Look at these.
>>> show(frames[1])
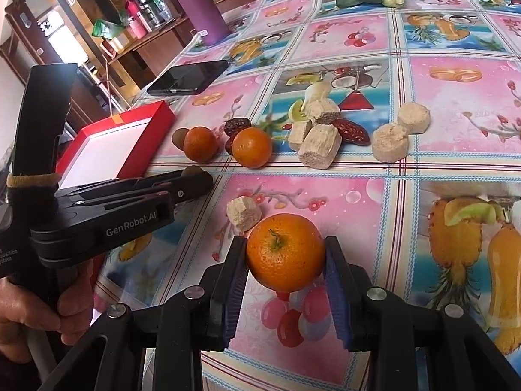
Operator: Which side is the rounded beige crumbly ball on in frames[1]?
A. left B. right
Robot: B
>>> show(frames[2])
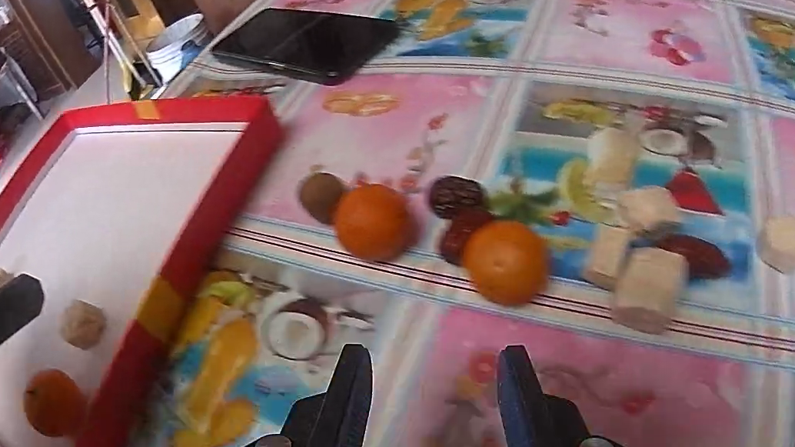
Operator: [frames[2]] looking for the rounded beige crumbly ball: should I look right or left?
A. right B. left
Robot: B
